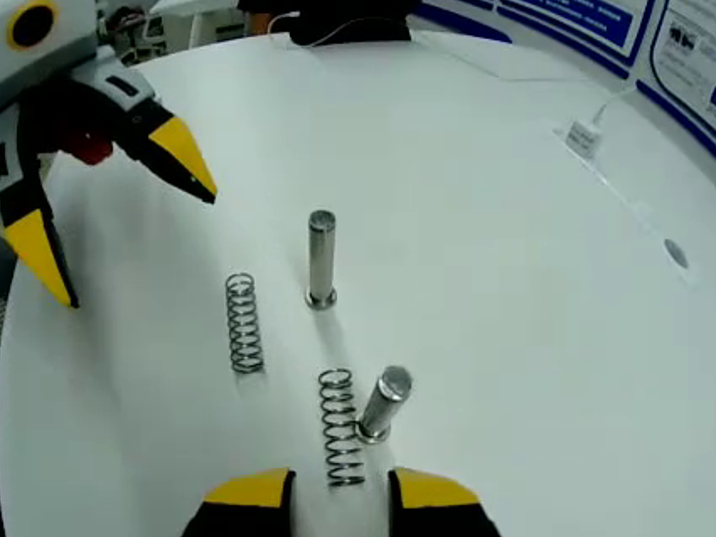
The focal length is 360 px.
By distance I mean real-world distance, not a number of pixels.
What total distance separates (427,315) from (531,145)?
27.0cm

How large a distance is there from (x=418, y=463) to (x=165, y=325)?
146mm

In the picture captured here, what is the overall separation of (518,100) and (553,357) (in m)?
0.41

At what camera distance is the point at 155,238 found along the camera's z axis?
210mm

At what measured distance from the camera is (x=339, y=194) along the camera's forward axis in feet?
0.81

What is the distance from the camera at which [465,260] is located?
0.719ft

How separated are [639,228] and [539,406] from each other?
25.7cm

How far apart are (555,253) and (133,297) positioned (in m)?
0.28

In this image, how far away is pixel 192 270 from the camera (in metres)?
0.20

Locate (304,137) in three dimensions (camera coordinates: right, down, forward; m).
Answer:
(-0.046, -0.117, 0.298)

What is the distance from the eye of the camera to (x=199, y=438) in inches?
5.33

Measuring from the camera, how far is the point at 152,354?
159 mm

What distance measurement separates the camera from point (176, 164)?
144 mm

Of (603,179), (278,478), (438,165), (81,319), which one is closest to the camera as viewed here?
(278,478)

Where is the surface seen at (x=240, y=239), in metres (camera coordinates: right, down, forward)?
(-0.073, -0.019, 0.214)

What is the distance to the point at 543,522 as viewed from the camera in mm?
119

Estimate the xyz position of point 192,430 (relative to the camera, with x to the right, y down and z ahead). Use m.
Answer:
(-0.075, 0.072, 0.137)

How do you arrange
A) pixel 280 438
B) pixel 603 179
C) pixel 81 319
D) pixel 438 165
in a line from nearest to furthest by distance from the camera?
1. pixel 280 438
2. pixel 81 319
3. pixel 438 165
4. pixel 603 179

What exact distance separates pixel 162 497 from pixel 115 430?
0.139ft

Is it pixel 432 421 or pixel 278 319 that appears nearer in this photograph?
pixel 432 421

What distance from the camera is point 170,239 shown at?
20.9cm

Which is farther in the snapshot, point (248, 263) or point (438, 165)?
point (438, 165)

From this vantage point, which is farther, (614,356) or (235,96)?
(235,96)
